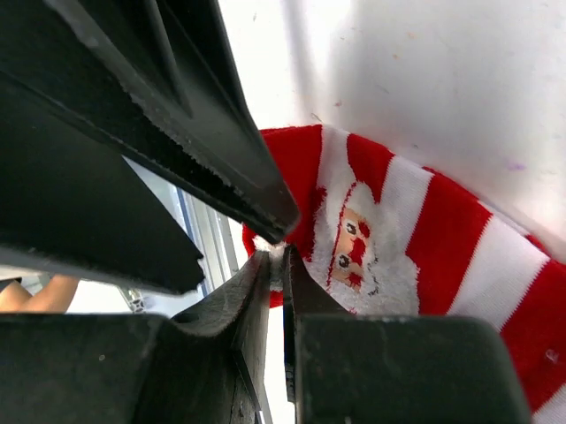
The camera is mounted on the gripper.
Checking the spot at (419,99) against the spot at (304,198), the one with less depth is the spot at (419,99).
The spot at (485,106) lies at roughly 3.6 inches from the camera.
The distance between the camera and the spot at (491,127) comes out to 3.6 inches.
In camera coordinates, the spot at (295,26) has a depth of 5.5 inches.
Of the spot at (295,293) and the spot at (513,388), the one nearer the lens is the spot at (513,388).
